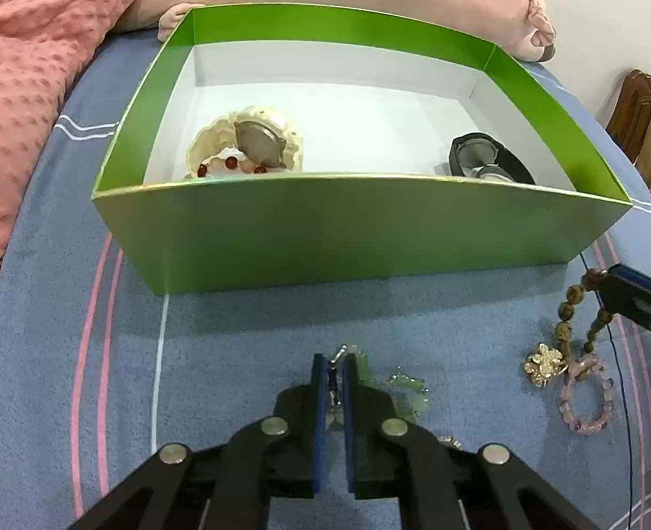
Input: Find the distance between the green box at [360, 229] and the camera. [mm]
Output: 123
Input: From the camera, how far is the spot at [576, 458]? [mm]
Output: 123
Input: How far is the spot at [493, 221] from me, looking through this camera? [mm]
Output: 132
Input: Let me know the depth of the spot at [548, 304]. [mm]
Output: 174
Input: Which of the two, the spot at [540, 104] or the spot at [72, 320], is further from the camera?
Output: spot at [540, 104]
